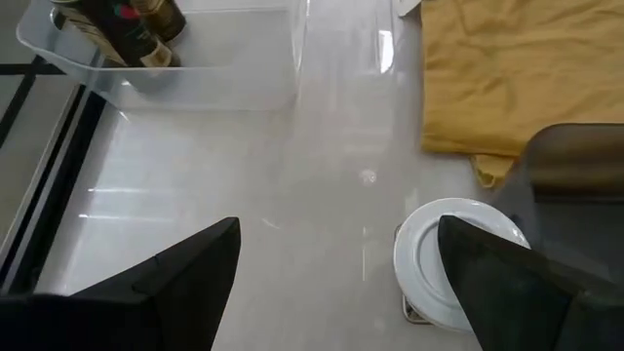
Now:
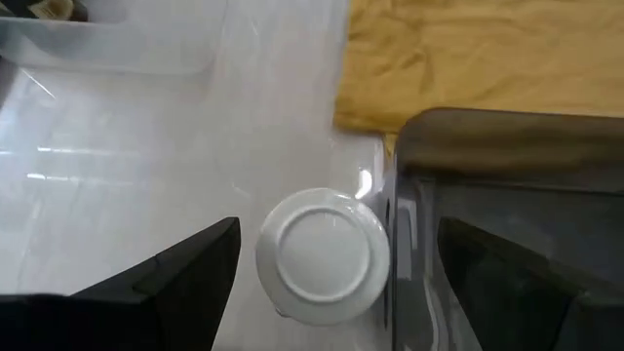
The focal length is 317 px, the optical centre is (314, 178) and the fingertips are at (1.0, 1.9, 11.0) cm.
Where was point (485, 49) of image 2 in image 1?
[563, 68]
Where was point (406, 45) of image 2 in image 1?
[484, 70]
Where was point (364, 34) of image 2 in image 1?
[441, 63]
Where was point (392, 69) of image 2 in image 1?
[475, 93]
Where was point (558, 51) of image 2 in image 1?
out of view
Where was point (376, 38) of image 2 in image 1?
[455, 66]
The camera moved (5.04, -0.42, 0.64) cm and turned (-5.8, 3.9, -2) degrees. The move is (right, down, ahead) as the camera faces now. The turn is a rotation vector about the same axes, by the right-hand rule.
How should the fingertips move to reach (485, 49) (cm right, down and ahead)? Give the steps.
Match in image 1: (563, 68)
Lens distortion: small
With the camera's turn undone = (563, 68) rotated by (5.8, -3.9, 2) degrees = (543, 46)
Shift in x = 543 − 485 = 58 px
Pixels from centre = 543 − 314 = 229 px
Depth = (focal length × move right − pixels from centre × move ahead) / shift = (317 × 5.04 − 229 × 0.64) / 58 = (1597.68 − 146.56) / 58 = 1451.12 / 58 = 25.0 cm
Right of the camera ≈ 13.6 cm
Down from the camera ≈ -10.3 cm
Offset = (right, down, depth) − fingertips = (13.6, -10.3, 25.0) − (1.0, 1.9, 11.0) = (12.6, -12.2, 14.0) cm
If I closed now, would that point be between the fingertips? no
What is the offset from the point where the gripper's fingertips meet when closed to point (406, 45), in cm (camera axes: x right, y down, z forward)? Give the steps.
Match in image 1: (484, 70)
Lens distortion: small
With the camera's turn undone = (484, 70) rotated by (5.8, -3.9, 2) degrees = (467, 43)
Shift in x = 467 − 406 = 61 px
Pixels from centre = 467 − 314 = 153 px
Depth = (focal length × move right − pixels from centre × move ahead) / shift = (317 × 5.04 − 153 × 0.64) / 61 = (1597.68 − 97.92) / 61 = 1499.76 / 61 = 24.6 cm
Right of the camera = (x − centre x) × depth / focal length = (406 − 314) × 24.6 / 317 = 7.1 cm
Down from the camera = (y − centre y) × depth / focal length = (45 − 178) × 24.6 / 317 = -10.3 cm
Offset = (right, down, depth) − fingertips = (7.1, -10.3, 24.6) − (1.0, 1.9, 11.0) = (6.1, -12.2, 13.6) cm
If I closed now, would that point be between the fingertips? no
